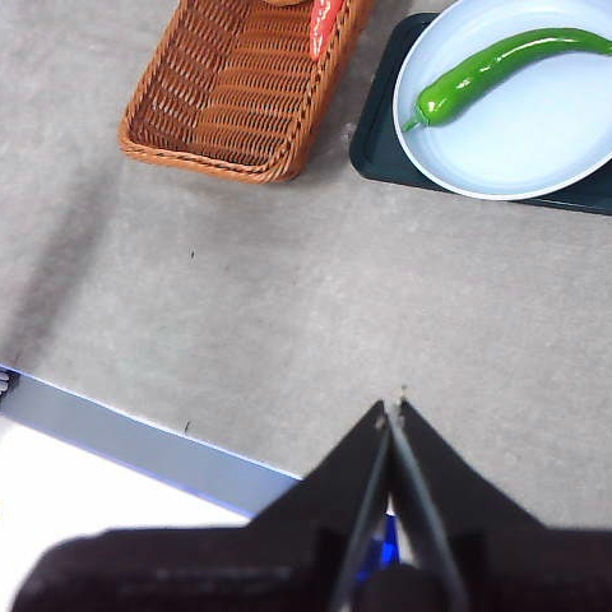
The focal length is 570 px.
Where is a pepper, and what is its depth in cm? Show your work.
Position in the image: (462, 86)
Edge pixels: (416, 104), (593, 33)
Span in pixels = √((593 − 416)² + (104 − 33)²) = 191 px
Physical span ≈ 14.1 cm
Distance = focal length × physical span / span in pixels = 570 × 14.1 / 191 = 42.1 cm
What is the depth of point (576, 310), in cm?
40.2
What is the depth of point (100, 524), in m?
0.482
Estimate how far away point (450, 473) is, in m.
0.094
